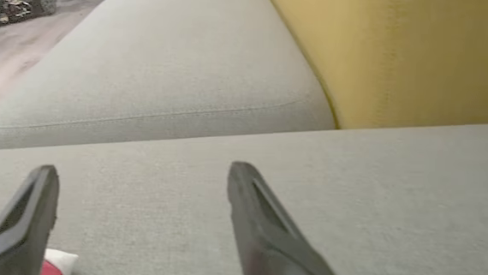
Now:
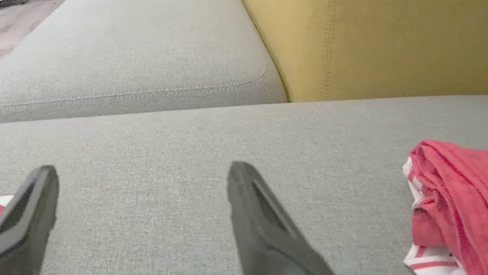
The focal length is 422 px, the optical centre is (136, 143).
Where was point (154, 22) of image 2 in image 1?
[184, 35]
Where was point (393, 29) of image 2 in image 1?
[467, 45]
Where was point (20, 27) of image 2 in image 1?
[46, 39]
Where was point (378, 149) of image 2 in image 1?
[468, 197]
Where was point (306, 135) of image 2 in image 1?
[373, 176]
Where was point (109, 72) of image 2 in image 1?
[135, 91]
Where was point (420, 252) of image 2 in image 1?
out of view
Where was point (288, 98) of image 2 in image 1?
[337, 122]
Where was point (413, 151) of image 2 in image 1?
out of view
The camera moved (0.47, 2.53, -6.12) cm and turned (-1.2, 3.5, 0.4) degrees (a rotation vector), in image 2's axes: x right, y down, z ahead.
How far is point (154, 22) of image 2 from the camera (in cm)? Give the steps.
In image 1: (184, 35)
Lens distortion: small
Corrected for the turn = (184, 35) rotated by (1.2, -3.5, -0.4) degrees = (157, 26)
Parallax in y = 26 - 22 = 4 px, too small to triangulate
Depth ≈ 88.3 cm
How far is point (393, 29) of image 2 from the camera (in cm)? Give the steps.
In image 1: (467, 45)
Lens distortion: too large to triangulate
Depth ≈ 52.3 cm
